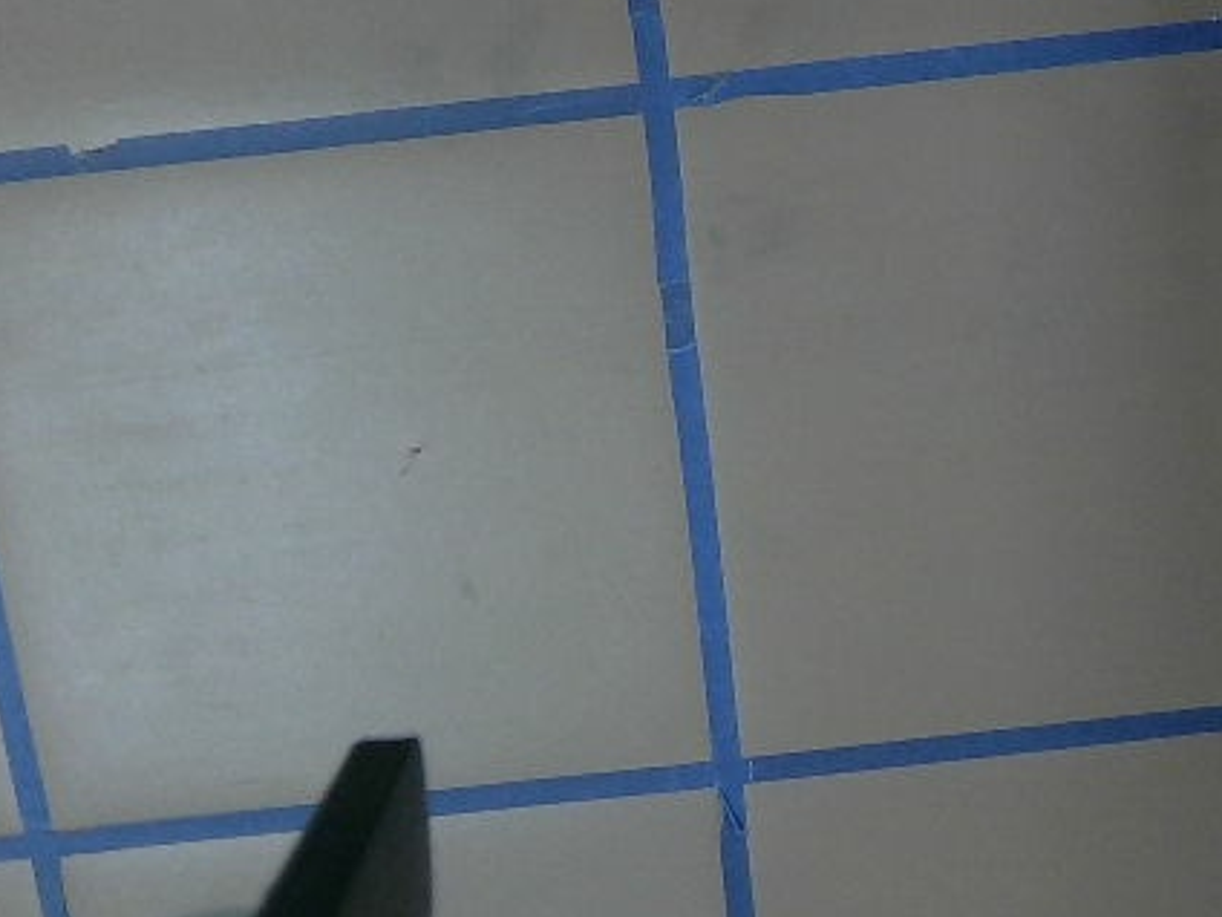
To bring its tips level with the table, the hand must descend 29.4 cm.
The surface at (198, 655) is 0.0 cm above the table.
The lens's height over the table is 44.1 cm.
